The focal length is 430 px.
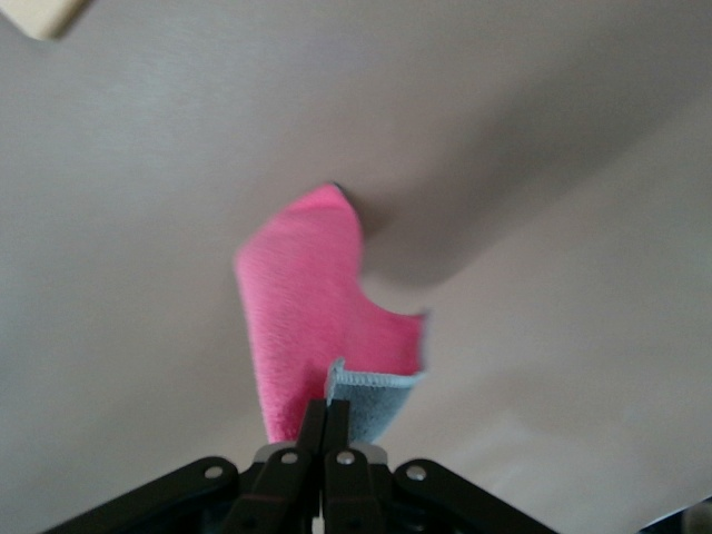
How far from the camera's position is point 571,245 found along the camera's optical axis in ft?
1.29

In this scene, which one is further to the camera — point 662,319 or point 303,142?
point 662,319

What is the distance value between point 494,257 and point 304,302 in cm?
25.5

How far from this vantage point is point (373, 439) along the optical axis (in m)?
0.17

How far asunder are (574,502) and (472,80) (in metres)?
0.54

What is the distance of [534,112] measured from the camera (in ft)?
1.12

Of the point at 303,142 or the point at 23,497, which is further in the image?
the point at 23,497

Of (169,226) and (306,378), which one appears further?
(169,226)

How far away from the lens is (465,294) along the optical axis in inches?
16.12

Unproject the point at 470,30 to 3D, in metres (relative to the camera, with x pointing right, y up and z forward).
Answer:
(0.081, 0.174, 0.313)

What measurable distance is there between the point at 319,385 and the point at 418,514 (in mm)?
69

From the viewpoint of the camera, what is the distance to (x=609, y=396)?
0.48 metres

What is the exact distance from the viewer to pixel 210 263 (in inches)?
14.95

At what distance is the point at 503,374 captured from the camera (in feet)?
1.49

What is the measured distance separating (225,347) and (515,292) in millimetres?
286

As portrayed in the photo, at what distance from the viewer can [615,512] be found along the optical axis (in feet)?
1.88

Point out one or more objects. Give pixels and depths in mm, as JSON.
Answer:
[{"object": "cloth", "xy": [306, 312], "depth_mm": 185}, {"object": "grey reverse", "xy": [374, 401], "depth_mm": 165}]

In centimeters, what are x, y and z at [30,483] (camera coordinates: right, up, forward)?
(-37.2, -24.3, 48.4)
